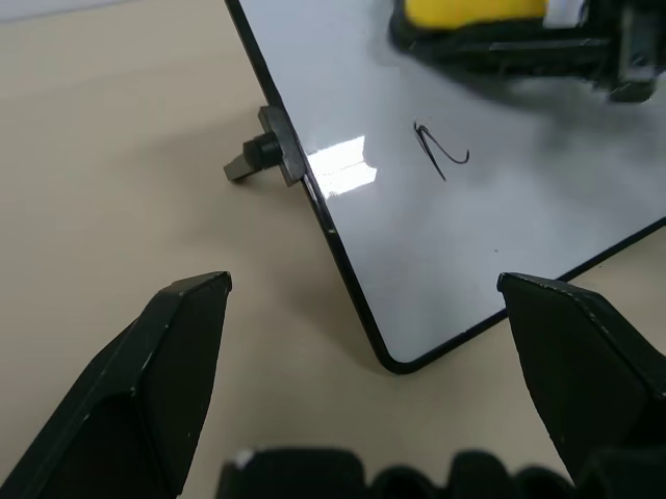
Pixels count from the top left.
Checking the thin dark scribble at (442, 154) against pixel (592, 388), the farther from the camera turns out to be the thin dark scribble at (442, 154).
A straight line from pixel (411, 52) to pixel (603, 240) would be 0.127 meters long.
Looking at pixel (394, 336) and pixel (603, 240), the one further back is pixel (603, 240).
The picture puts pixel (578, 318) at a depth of 0.074 meters.
